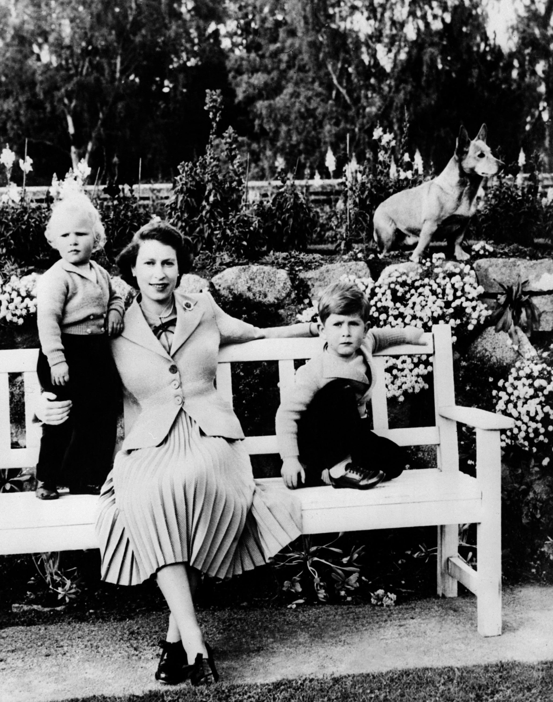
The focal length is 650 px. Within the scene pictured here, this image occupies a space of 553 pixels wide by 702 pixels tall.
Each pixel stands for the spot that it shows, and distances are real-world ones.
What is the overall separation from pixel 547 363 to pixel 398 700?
6.86ft

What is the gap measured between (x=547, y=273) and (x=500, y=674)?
93.2 inches

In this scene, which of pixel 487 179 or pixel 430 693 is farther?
pixel 487 179

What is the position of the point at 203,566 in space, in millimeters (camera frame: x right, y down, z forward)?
(-265, 786, 2377)

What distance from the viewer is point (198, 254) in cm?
397

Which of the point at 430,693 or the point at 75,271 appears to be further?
the point at 75,271

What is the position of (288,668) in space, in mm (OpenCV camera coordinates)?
(45, 1178, 2422)

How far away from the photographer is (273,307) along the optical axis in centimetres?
374

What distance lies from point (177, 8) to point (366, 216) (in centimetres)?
171

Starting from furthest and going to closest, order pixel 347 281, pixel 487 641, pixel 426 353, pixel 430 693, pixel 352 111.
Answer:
pixel 352 111
pixel 347 281
pixel 426 353
pixel 487 641
pixel 430 693

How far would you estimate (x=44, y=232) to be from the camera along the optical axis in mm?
3936

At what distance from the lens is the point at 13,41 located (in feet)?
12.3

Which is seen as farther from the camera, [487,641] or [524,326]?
[524,326]

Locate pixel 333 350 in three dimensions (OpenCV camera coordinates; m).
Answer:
(0.24, 0.00, 2.81)

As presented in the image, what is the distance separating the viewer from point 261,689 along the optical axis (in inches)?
88.7

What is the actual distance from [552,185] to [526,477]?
214 centimetres

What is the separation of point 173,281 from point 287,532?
43.5 inches

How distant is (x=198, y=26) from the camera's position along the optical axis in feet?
13.0

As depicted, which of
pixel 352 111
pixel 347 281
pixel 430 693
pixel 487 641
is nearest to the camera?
pixel 430 693

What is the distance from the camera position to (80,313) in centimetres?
271

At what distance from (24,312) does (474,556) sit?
2716 millimetres

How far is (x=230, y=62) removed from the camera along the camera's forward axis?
13.5 feet

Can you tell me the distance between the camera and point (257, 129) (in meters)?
4.37
